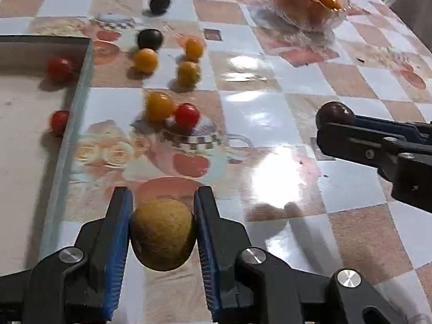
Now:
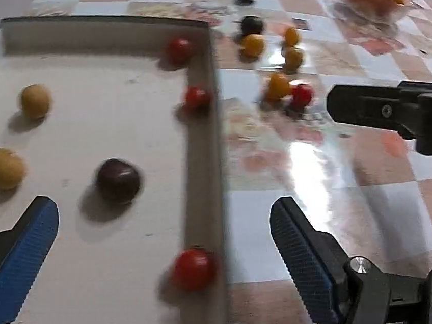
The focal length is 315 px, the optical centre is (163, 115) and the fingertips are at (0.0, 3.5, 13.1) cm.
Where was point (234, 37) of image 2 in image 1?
[130, 52]
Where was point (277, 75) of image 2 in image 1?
[160, 93]
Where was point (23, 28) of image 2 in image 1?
out of view
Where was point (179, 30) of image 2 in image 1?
[60, 49]
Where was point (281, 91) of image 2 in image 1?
[162, 111]
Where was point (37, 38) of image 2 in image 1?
out of view
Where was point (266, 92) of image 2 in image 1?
[145, 113]
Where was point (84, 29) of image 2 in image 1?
out of view
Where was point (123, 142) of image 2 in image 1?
out of view
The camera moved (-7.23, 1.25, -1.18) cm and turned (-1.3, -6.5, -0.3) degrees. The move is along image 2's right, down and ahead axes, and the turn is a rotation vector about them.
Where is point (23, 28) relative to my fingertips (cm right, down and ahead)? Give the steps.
Same point in image 1: out of view, so can't triangulate
Estimated depth ≈ 28.1 cm
Right of the camera ≈ -13.9 cm
Down from the camera ≈ -8.6 cm
Offset = (right, down, depth) − fingertips = (-13.9, -8.6, 28.1) − (0.0, 3.5, 13.1) = (-13.9, -12.1, 15.0) cm
Would closing now pinch that exact spot? no
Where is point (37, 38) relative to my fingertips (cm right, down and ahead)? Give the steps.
Same point in image 1: out of view, so can't triangulate
Estimated depth ≈ 28.7 cm
Right of the camera ≈ -12.5 cm
Down from the camera ≈ -7.7 cm
Offset = (right, down, depth) − fingertips = (-12.5, -7.7, 28.7) − (0.0, 3.5, 13.1) = (-12.5, -11.2, 15.6) cm
Would closing now pinch that exact spot? no
